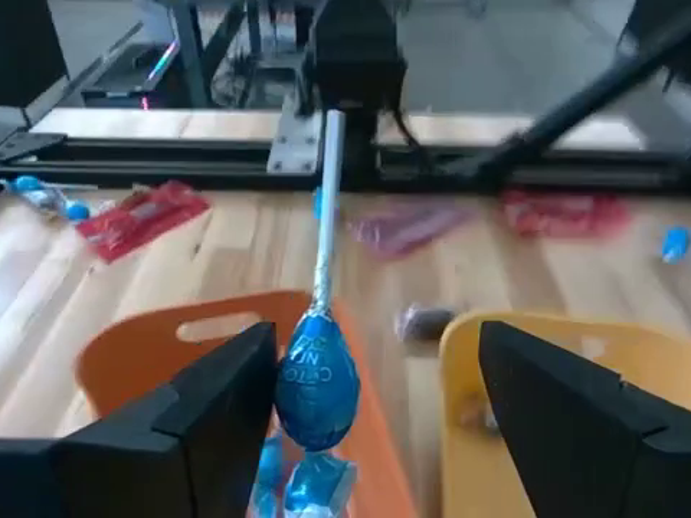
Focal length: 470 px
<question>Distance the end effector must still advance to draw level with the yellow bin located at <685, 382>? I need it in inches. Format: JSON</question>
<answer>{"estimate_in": 4.5}</answer>
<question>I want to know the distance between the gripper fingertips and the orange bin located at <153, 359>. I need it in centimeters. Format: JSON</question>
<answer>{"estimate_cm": 20.1}</answer>
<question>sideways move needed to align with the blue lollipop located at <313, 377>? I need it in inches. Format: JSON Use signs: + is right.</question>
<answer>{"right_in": -0.6}</answer>
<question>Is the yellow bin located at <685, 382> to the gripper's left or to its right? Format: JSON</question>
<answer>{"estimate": "right"}</answer>
